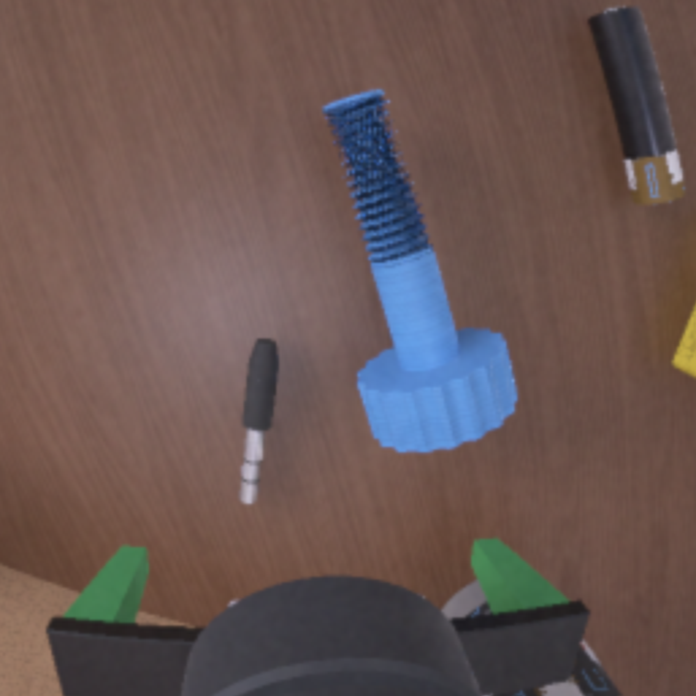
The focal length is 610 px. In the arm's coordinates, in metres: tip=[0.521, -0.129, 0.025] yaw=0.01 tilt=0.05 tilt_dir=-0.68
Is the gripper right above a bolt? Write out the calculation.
Bolt: at (431, 364)
Going straight down, the gripper lands at: (296, 468)
Error right in the picture ≈ 0.037 m
Error up in the picture ≈ 0.049 m
Picture right, in the arm's axes = (cos(yaw), sin(yaw)) = (cos(0.01), sin(0.01)) = (1.000, 0.010)
Picture up, in the arm's axes = (-sin(yaw), cos(yaw)) = (-0.010, 1.000)
Move = error right × picture right + error up × picture up = 0.037 × (1.000, 0.010) + 0.049 × (-0.010, 1.000) = (0.037, 0.049) m
Target = tip + move = (0.521, -0.129) + (0.037, 0.049) = (0.558, -0.080) m
Length of the move = √(0.037² + 0.049²) = 0.061 m
Lined up (within 0.02 m)? 0.061 ≥ 0.02, so no
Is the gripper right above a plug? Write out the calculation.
Plug: at (258, 412)
Going straight down, the gripper lands at: (296, 468)
Error right in the picture ≈ -0.014 m
Error up in the picture ≈ 0.026 m
Picture right, in the arm's axes = (cos(yaw), sin(yaw)) = (cos(0.01), sin(0.01)) = (1.000, 0.010)
Picture up, in the arm's axes = (-sin(yaw), cos(yaw)) = (-0.010, 1.000)
Move = error right × picture right + error up × picture up = -0.014 × (1.000, 0.010) + 0.026 × (-0.010, 1.000) = (-0.014, 0.026) m
Target = tip + move = (0.521, -0.129) + (-0.014, 0.026) = (0.507, -0.103) m
Length of the move = √((-0.014)² + 0.026²) = 0.030 m
Lined up (within 0.02 m)? 0.030 ≥ 0.02, so no
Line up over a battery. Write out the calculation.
Battery: at (637, 104)
Going straight down, the gripper lands at: (296, 468)
Error right in the picture ≈ 0.117 m
Error up in the picture ≈ 0.133 m
Picture right, in the arm's axes = (cos(yaw), sin(yaw)) = (cos(0.01), sin(0.01)) = (1.000, 0.010)
Picture up, in the arm's axes = (-sin(yaw), cos(yaw)) = (-0.010, 1.000)
Move = error right × picture right + error up × picture up = 0.117 × (1.000, 0.010) + 0.133 × (-0.010, 1.000) = (0.116, 0.134) m
Target = tip + move = (0.521, -0.129) + (0.116, 0.134) = (0.637, 0.005) m
Length of the move = √(0.116² + 0.134²) = 0.177 m
Already lined up (within 0.02 m)? 0.177 ≥ 0.02, so no
